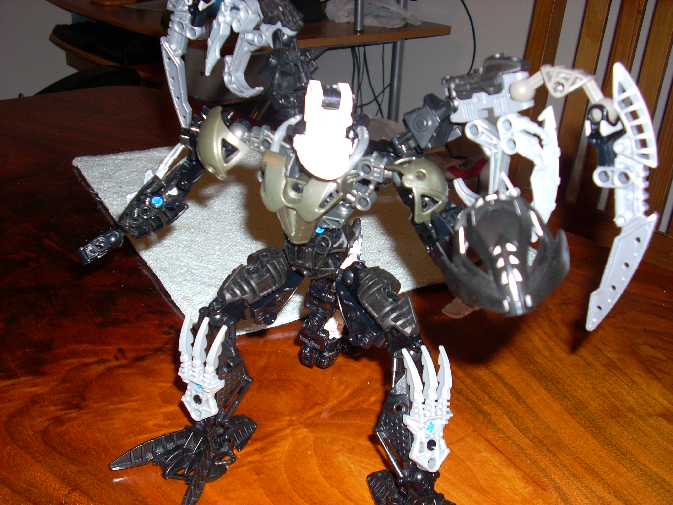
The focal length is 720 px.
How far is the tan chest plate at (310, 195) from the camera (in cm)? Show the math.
Endpoints: (262, 158), (346, 195)
Physical size ≈ 4.4 cm
Size in pixels = √((346 - 262)² + (195 - 158)²) = 92 px
Distance = focal length × physical size / size in pixels = 720 × 4.4 / 92 = 34.4 cm
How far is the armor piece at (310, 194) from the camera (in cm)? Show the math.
Endpoints: (263, 153), (349, 190)
Physical size ≈ 4.5 cm
Size in pixels = √((349 - 263)² + (190 - 153)²) = 94 px
Distance = focal length × physical size / size in pixels = 720 × 4.5 / 94 = 34.5 cm
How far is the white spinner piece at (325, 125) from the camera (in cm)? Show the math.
Endpoints: (339, 82), (329, 180)
Physical size ≈ 4.4 cm
Size in pixels = √((339 - 329)² + (180 - 82)²) = 99 px
Distance = focal length × physical size / size in pixels = 720 × 4.4 / 99 = 32.0 cm
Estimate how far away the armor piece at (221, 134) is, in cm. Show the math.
Endpoints: (209, 111), (242, 158)
Physical size ≈ 3.1 cm
Size in pixels = √((242 - 209)² + (158 - 111)²) = 57 px
Distance = focal length × physical size / size in pixels = 720 × 3.1 / 57 = 39.2 cm
